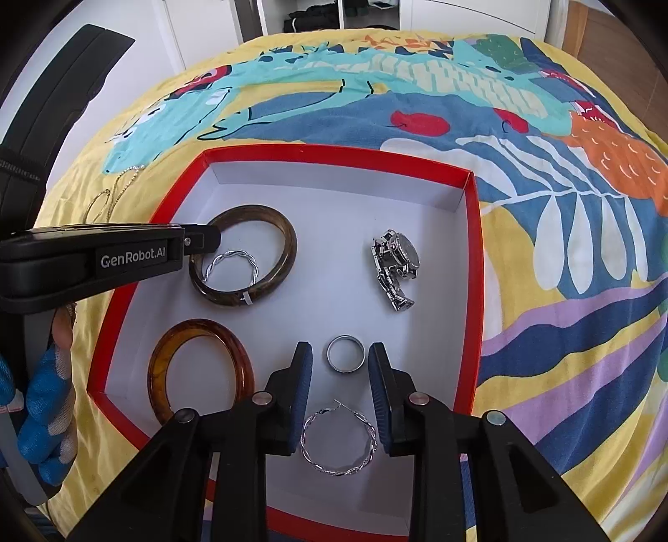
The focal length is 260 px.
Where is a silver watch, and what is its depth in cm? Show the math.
Position in the image: (394, 266)
Edge pixels: (389, 229), (407, 309)
Size in the image = √((407 − 389)² + (309 − 229)²) = 82 px
Actual size ≈ 4.8 cm
Distance = focal length × actual size ÷ size in the image = 260 × 4.8 ÷ 82 = 15.2 cm
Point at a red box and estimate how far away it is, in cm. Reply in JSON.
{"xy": [473, 266], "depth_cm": 11.8}
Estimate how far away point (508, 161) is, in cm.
17.0
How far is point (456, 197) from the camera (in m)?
0.15
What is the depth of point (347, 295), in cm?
14.7
